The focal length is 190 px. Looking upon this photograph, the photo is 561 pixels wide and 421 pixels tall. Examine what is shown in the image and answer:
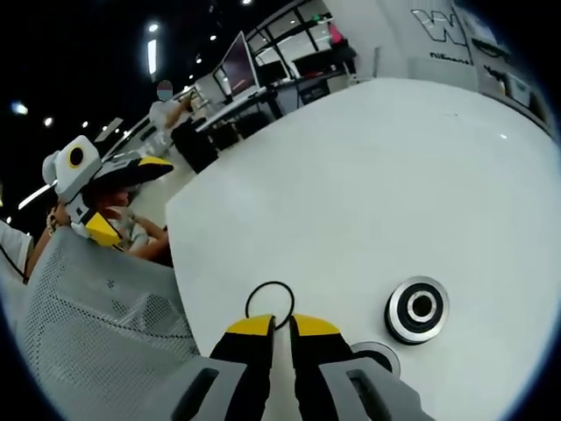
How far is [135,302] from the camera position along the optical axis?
14.7 centimetres

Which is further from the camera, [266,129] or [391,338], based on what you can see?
[266,129]

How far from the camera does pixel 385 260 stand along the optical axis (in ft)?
0.410

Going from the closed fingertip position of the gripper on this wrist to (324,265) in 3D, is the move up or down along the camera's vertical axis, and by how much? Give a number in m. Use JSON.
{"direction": "up", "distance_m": 0.028}

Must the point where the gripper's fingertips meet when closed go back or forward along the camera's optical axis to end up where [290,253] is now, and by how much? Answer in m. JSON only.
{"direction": "forward", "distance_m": 0.042}

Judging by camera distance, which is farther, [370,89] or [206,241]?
[370,89]

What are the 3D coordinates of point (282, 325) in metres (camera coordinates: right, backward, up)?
(0.000, -0.123, -0.076)

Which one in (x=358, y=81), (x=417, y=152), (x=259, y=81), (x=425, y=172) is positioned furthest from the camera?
(x=358, y=81)

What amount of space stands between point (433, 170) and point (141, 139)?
19.205 ft

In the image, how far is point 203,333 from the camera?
0.453ft

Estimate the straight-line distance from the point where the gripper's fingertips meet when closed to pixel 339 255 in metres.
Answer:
0.059

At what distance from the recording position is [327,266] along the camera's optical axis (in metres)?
0.143

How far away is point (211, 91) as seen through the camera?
3.962m

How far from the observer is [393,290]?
10.8 centimetres

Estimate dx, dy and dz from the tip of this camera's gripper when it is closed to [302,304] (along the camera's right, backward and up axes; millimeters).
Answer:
(11, -4, 1)

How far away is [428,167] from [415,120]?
174 millimetres

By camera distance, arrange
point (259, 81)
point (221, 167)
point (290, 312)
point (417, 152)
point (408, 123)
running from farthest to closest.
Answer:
point (259, 81) > point (221, 167) > point (408, 123) > point (417, 152) > point (290, 312)

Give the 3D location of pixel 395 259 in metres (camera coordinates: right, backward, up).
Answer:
(0.087, -0.122, -0.027)

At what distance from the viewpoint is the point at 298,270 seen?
151mm

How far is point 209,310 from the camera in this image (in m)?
0.154

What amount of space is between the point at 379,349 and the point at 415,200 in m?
0.139

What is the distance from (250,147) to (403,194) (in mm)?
367

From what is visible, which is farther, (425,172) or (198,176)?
(198,176)

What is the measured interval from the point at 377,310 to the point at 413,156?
0.199 meters

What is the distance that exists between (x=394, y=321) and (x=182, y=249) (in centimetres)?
26.5

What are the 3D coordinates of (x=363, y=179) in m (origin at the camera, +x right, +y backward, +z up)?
(0.092, -0.194, 0.050)

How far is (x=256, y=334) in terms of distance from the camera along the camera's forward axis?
81 mm
